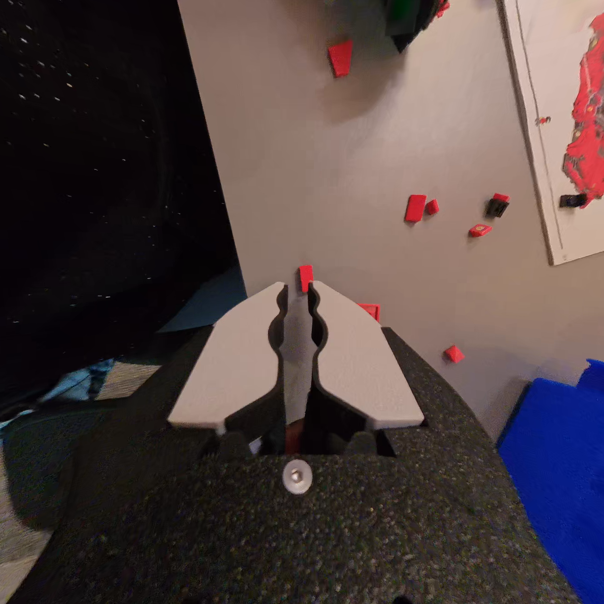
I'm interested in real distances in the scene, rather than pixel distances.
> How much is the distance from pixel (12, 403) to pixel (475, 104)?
0.434 m
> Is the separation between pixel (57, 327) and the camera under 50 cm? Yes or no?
Yes
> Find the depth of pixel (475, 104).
0.160 m
